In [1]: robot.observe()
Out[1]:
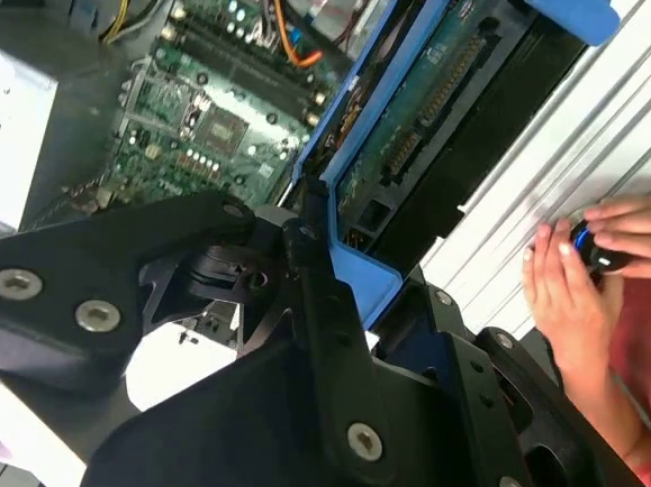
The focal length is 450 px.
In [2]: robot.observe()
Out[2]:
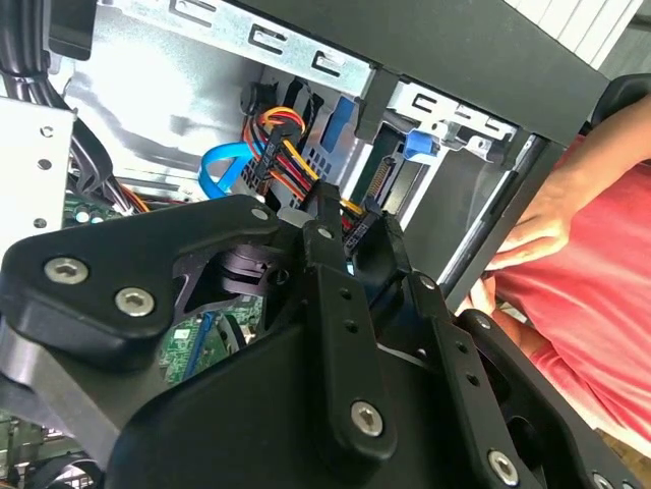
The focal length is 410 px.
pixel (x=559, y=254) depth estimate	66 cm.
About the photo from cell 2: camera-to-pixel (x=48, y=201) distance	12 cm.
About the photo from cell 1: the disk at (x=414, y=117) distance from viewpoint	11 cm.
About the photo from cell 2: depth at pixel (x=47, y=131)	11 cm.
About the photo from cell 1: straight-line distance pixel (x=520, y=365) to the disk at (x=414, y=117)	7 cm.
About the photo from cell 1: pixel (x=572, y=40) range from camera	10 cm.
